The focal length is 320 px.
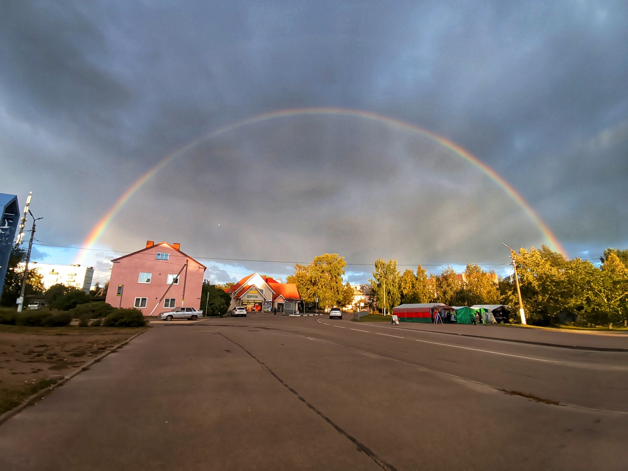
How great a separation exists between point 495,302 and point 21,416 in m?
71.1

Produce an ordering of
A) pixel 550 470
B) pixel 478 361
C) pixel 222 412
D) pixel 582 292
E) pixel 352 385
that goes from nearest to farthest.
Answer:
pixel 550 470 → pixel 222 412 → pixel 352 385 → pixel 478 361 → pixel 582 292

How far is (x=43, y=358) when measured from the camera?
969 cm

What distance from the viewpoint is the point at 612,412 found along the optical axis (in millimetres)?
5684

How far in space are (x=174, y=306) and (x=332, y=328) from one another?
29.2 m

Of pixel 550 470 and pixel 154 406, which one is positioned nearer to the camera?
pixel 550 470

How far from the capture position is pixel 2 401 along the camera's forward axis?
5.23 metres

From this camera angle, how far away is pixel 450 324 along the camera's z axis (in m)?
39.1

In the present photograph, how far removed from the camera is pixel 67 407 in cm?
536

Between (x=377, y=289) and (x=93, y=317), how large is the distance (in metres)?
51.7

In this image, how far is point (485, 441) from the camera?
4414 millimetres

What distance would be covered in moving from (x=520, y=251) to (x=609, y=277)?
9.80m

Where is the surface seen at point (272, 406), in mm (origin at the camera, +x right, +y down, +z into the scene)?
(-732, 3038, 5711)

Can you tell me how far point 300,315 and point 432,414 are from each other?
187 feet

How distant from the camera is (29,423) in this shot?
4.58 meters

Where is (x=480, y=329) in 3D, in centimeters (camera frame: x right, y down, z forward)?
(1464, 827, 2833)

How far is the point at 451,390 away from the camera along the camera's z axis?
279 inches

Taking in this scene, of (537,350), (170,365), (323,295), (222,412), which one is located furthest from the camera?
(323,295)

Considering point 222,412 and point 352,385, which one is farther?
point 352,385

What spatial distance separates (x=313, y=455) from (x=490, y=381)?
6155 mm

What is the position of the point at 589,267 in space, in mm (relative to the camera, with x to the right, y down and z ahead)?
(36402, 4193, 42531)

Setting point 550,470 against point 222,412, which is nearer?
point 550,470

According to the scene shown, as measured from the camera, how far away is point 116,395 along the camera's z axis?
20.3 feet
